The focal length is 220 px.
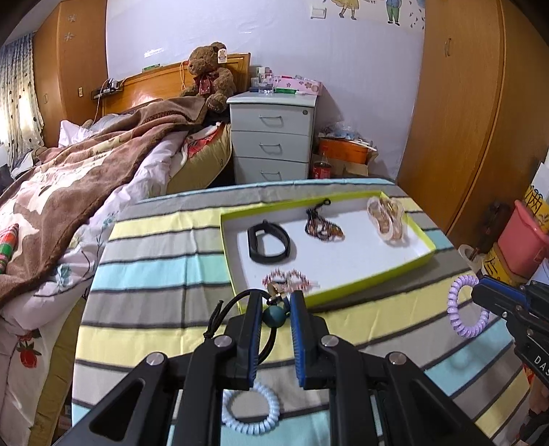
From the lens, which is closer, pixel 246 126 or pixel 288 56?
pixel 246 126

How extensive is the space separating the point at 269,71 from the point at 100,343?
58.79 inches

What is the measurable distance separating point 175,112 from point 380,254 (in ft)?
3.498

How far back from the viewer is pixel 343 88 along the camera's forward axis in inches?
45.46

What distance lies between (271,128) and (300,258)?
843mm

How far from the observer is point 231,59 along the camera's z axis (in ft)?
3.590

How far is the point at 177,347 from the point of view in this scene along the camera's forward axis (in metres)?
0.183

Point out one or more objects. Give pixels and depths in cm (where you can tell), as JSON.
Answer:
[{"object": "teal-beaded black hair tie", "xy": [273, 314]}, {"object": "striped bedspread", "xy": [151, 274], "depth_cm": 25.2}]

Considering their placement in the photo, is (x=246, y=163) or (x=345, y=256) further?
(x=246, y=163)

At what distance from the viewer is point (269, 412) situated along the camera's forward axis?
14.0 centimetres

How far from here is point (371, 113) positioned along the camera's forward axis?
1.205 meters

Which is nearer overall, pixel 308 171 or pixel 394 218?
pixel 394 218

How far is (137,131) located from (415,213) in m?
1.100

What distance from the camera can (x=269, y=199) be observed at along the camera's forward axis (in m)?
0.386

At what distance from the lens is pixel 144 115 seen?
948mm

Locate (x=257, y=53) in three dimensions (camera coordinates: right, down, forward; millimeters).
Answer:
(-107, -1085, 1117)

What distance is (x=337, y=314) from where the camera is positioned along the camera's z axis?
0.722 feet

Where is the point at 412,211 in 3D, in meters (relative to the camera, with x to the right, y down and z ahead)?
(0.267, -0.026, 0.376)
